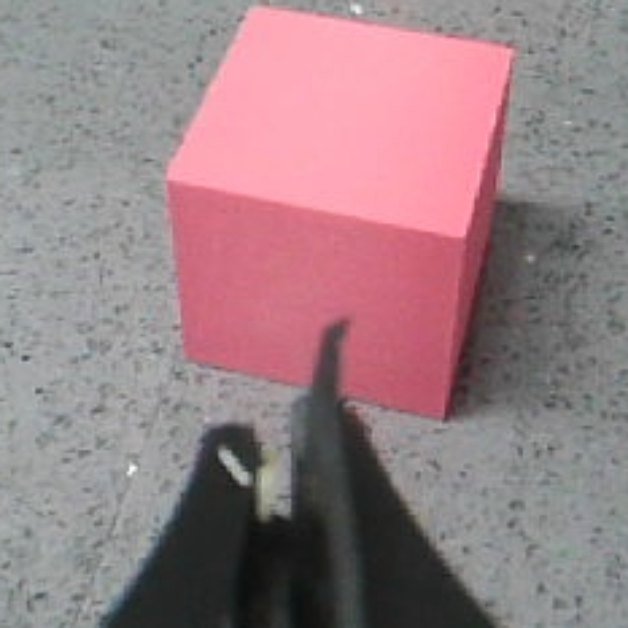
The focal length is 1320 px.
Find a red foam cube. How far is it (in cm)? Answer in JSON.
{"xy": [332, 176], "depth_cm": 26.6}
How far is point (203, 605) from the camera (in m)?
0.083
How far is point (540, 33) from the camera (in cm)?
39.4
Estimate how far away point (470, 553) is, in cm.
27.1
